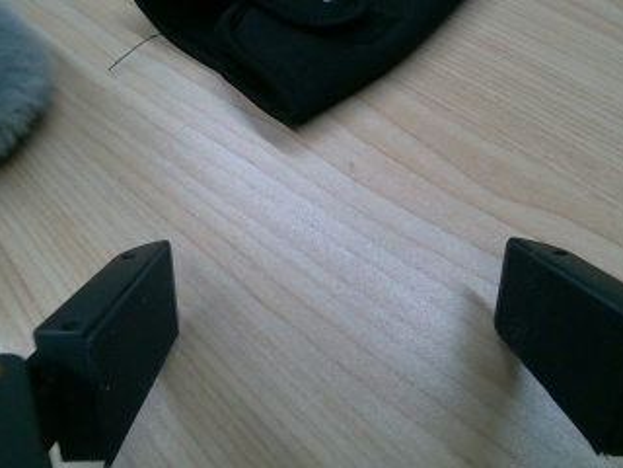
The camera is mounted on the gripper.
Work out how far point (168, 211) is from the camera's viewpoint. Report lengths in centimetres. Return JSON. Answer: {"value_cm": 11.8}
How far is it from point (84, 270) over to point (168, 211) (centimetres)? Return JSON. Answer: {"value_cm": 2.6}
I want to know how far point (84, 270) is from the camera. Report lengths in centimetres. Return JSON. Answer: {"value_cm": 10.9}
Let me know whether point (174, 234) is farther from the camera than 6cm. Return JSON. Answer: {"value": true}
